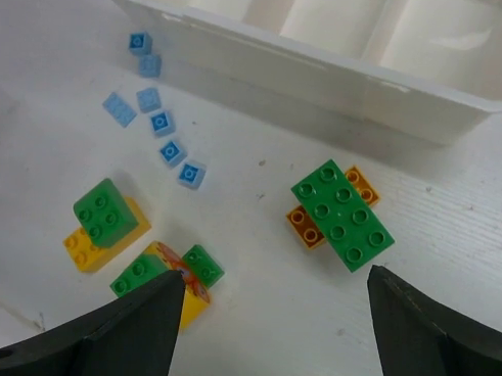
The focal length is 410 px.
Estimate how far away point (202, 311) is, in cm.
28.6
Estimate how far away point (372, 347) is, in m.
0.290
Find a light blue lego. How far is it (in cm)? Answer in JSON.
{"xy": [192, 173], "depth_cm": 32.2}
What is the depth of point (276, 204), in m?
0.317
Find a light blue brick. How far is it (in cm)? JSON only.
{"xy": [163, 125], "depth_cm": 33.6}
